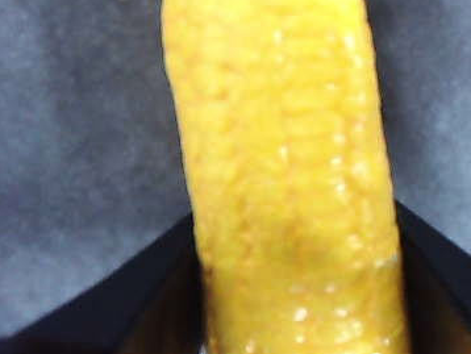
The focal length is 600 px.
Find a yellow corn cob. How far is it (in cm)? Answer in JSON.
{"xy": [267, 34], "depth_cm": 9.9}
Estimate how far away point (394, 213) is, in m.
0.110
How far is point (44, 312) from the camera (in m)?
0.097
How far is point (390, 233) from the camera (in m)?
0.106
